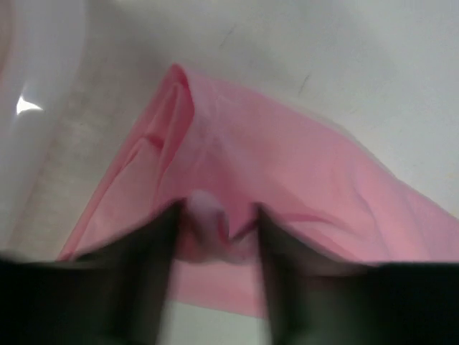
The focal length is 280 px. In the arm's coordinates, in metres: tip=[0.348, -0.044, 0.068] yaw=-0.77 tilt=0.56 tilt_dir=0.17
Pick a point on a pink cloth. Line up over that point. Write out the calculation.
Pink cloth: pixel (211, 136)
Going straight down, the gripper lands at: (193, 168)
Offset right in the image ≈ 0.012 m
Offset up in the image ≈ 0.022 m
Image right, in the arm's axes = (cos(yaw), sin(yaw)) = (cos(-0.77), sin(-0.77)) = (0.718, -0.696)
Image up, in the arm's axes = (-sin(yaw), cos(yaw)) = (0.696, 0.718)
Move = offset right × image right + offset up × image up = 0.012 × (0.718, -0.696) + 0.022 × (0.696, 0.718) = (0.024, 0.007) m
Goal = tip + move = (0.348, -0.044) + (0.024, 0.007) = (0.372, -0.037) m
Length of the move = √(0.024² + 0.007²) = 0.025 m
Lined up before moving (within 0.02 m)? 0.025 ≥ 0.02, so no
